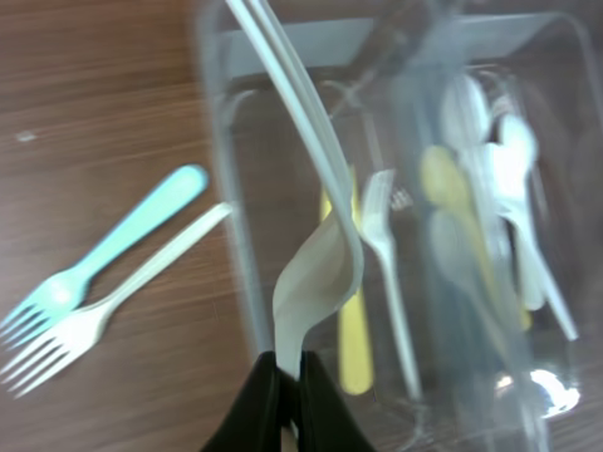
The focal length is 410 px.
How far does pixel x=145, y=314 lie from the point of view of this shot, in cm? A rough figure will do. The camera is 27 cm from pixel x=145, y=314.
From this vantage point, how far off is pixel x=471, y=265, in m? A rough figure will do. Its depth is about 0.32 m.
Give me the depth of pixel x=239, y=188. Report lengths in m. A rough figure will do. About 0.29 m.
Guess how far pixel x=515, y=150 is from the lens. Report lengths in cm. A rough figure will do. It's roughly 33 cm from the lens.
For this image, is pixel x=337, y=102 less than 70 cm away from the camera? Yes
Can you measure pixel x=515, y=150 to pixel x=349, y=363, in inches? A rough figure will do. Estimated: 8 in.
